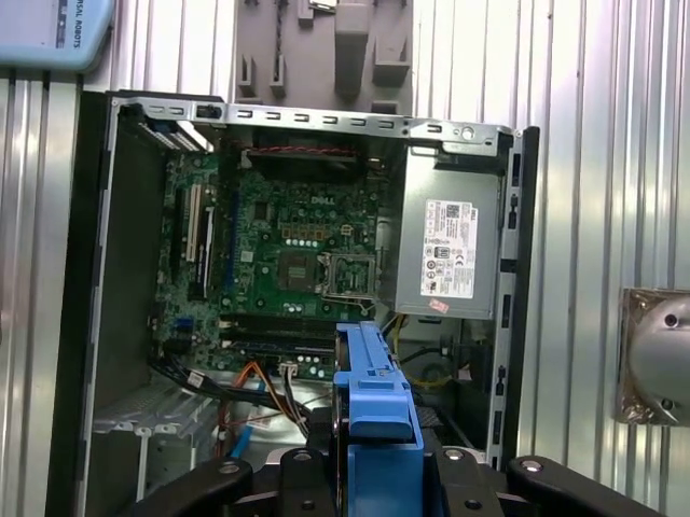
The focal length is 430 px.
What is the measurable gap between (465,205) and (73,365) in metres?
0.33

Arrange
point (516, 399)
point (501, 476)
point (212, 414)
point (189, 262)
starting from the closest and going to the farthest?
point (501, 476)
point (516, 399)
point (212, 414)
point (189, 262)

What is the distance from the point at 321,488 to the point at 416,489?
3.8 centimetres

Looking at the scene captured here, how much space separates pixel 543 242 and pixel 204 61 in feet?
1.51

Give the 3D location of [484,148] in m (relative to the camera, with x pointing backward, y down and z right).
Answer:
(-0.335, -0.091, 0.112)

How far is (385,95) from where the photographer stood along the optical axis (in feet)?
1.65

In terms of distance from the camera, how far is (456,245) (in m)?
0.34

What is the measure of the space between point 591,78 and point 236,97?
16.80 inches

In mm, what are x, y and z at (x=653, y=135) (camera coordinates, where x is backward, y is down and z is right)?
(-513, -156, 378)

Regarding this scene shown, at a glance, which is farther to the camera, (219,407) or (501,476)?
(219,407)

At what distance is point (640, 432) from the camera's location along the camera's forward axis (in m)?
0.51

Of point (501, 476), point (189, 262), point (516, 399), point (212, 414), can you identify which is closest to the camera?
point (501, 476)

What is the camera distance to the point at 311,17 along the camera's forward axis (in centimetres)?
49.1

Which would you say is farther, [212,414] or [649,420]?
[649,420]

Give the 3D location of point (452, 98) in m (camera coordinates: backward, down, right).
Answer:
(-0.511, -0.198, 0.132)

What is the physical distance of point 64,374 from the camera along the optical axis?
12.77 inches

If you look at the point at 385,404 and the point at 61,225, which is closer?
the point at 385,404

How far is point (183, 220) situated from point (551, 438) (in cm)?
50.1

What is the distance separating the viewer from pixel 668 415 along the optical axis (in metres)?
0.47

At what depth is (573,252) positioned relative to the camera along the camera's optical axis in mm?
509

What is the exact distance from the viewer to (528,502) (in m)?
0.11

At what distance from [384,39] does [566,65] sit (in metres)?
0.22

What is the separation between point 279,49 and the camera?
0.49 m
